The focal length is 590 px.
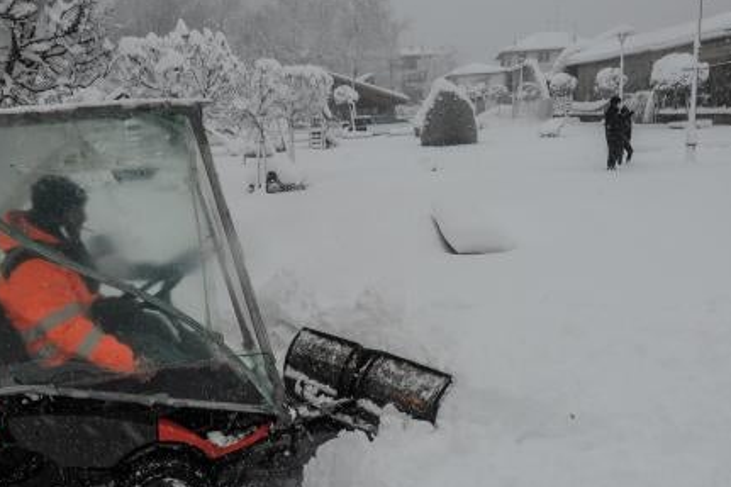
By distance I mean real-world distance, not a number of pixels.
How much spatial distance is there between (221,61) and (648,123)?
19257 millimetres

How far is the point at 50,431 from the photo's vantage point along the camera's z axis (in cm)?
286

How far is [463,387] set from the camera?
3.98 metres

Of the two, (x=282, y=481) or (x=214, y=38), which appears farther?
(x=214, y=38)

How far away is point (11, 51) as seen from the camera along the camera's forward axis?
675cm

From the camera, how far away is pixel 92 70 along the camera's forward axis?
335 inches

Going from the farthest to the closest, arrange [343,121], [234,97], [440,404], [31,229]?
[343,121] > [234,97] > [440,404] > [31,229]

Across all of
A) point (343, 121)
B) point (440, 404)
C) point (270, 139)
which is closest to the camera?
point (440, 404)

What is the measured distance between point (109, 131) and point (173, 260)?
0.70 metres

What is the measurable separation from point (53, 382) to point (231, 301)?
95cm

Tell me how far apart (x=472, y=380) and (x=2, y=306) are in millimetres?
2861

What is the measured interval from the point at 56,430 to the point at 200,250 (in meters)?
1.14

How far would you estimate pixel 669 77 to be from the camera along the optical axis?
26457 mm

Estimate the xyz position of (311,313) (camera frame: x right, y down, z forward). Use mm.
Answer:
(-496, 640, 5315)

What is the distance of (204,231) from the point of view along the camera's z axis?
3078 millimetres

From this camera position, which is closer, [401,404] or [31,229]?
[31,229]

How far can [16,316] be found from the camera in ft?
9.14

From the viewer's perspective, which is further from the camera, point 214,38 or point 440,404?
point 214,38

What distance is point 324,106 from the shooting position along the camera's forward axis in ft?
98.9

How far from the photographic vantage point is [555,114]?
1412 inches

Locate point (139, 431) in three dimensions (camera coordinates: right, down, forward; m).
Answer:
(-1.16, 0.97, 2.96)

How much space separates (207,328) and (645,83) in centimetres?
3656

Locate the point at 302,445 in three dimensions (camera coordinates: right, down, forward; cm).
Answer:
(-43, 138, 393)
